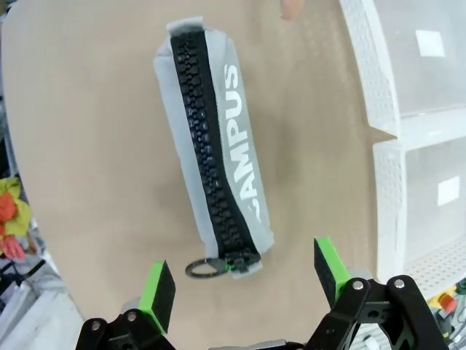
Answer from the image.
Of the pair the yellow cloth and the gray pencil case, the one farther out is the yellow cloth.
